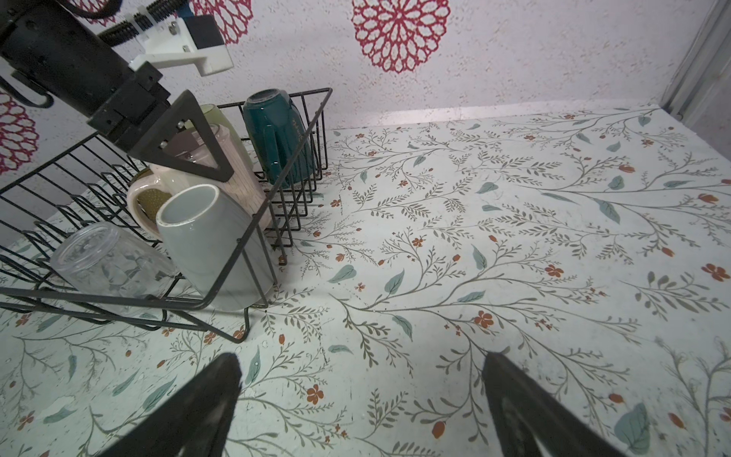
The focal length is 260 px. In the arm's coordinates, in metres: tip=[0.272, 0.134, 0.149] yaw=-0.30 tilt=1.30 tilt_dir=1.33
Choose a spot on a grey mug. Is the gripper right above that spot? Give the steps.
Grey mug: at (213, 245)
Going straight down, the gripper lands at: (400, 442)
Offset right in the image ≈ -0.130 m
Offset up in the image ≈ 0.110 m
Image right, in the arm's axes = (cos(yaw), sin(yaw)) = (cos(-0.30), sin(-0.30)) = (0.955, -0.296)
Image up, in the arm's axes = (-sin(yaw), cos(yaw)) = (0.296, 0.955)
Move = offset right × image right + offset up × image up = -0.130 × (0.955, -0.296) + 0.110 × (0.296, 0.955) = (-0.092, 0.144) m
Target = tip + move = (0.272, 0.134) + (-0.092, 0.144) = (0.180, 0.278) m
Length of the move = √((-0.092)² + 0.144²) = 0.171 m
Lined up (within 0.02 m)? 0.171 ≥ 0.02, so no
